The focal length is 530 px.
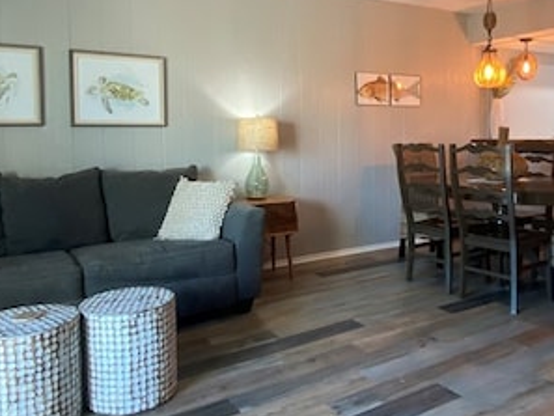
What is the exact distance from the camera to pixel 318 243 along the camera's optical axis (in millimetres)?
4944

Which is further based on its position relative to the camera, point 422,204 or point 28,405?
point 422,204

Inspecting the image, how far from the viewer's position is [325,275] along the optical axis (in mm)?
4370

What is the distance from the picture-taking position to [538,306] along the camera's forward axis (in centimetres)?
340

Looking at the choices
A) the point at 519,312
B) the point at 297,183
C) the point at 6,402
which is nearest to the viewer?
the point at 6,402

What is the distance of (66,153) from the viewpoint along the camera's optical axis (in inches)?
153

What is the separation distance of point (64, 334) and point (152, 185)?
5.61ft

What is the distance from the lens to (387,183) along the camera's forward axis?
5.32 metres

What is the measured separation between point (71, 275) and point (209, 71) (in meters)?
2.10

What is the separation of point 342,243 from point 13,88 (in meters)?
3.04

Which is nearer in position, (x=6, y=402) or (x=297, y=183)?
(x=6, y=402)

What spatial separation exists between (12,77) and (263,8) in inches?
80.9

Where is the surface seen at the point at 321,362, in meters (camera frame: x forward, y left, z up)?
(2.74, -0.24, -0.77)

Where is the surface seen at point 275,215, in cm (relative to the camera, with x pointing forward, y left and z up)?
(416, 0, -4)

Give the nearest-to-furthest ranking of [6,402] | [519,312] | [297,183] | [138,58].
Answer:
[6,402]
[519,312]
[138,58]
[297,183]

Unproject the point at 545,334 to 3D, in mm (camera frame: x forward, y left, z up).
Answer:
(2950, -1527, -704)

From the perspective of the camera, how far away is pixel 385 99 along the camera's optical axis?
204 inches

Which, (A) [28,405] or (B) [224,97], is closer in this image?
(A) [28,405]

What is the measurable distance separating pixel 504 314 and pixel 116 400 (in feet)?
7.55

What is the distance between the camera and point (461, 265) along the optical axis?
3.62 metres

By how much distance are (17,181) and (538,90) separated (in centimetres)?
682

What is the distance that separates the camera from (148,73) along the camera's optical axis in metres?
4.07

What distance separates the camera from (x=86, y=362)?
2.41 m
